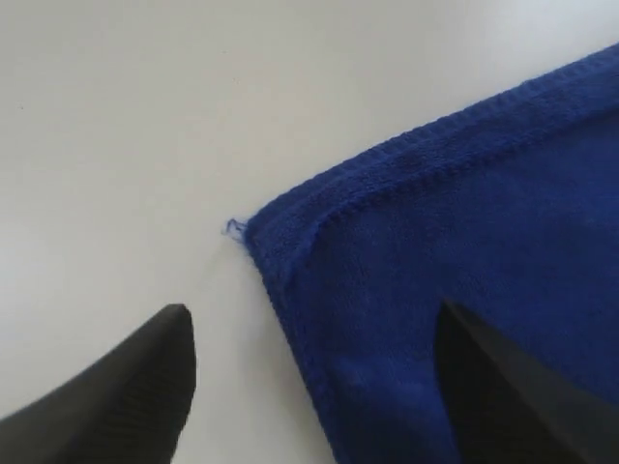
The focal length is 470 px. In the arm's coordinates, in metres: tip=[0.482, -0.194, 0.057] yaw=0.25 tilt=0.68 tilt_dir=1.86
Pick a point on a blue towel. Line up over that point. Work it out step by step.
Blue towel: pixel (485, 208)
Going straight down, the gripper lands at: (315, 343)
Gap right in the image ≈ 0.055 m
Gap up in the image ≈ 0.042 m
Image right, in the arm's axes = (cos(yaw), sin(yaw)) = (cos(0.25), sin(0.25)) = (0.969, 0.247)
Image up, in the arm's axes = (-sin(yaw), cos(yaw)) = (-0.247, 0.969)
Move = gap right × image right + gap up × image up = 0.055 × (0.969, 0.247) + 0.042 × (-0.247, 0.969) = (0.043, 0.054) m
Target = tip + move = (0.482, -0.194) + (0.043, 0.054) = (0.525, -0.140) m
Length of the move = √(0.043² + 0.054²) = 0.069 m
Lined up to begin with (within 0.02 m)? 0.069 ≥ 0.02, so no
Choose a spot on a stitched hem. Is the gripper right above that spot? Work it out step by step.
Stitched hem: pixel (469, 139)
Going straight down, the gripper lands at: (315, 343)
Gap right in the image ≈ 0.052 m
Gap up in the image ≈ 0.066 m
Image right, in the arm's axes = (cos(yaw), sin(yaw)) = (cos(0.25), sin(0.25)) = (0.969, 0.247)
Image up, in the arm's axes = (-sin(yaw), cos(yaw)) = (-0.247, 0.969)
Move = gap right × image right + gap up × image up = 0.052 × (0.969, 0.247) + 0.066 × (-0.247, 0.969) = (0.034, 0.077) m
Target = tip + move = (0.482, -0.194) + (0.034, 0.077) = (0.516, -0.117) m
Length of the move = √(0.034² + 0.077²) = 0.084 m
Lined up (within 0.02 m)? 0.084 ≥ 0.02, so no
